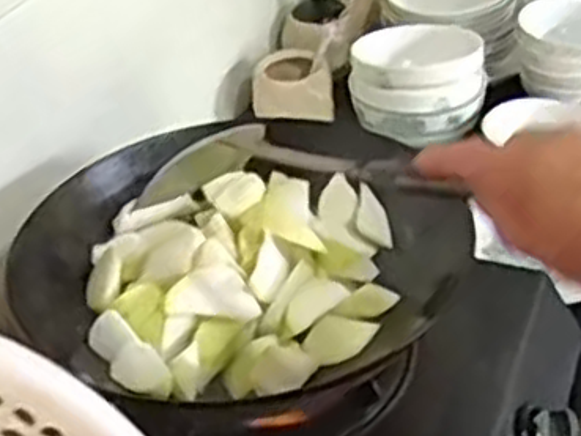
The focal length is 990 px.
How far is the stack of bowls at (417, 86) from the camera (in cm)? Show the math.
Opposite edges: (347, 82), (487, 82)
Actual size ≈ 15.7 cm
Apparent size = 487 - 347 = 140 px
Depth = focal length · actual size / apparent size = 990 · 15.7 / 140 = 111.0 cm
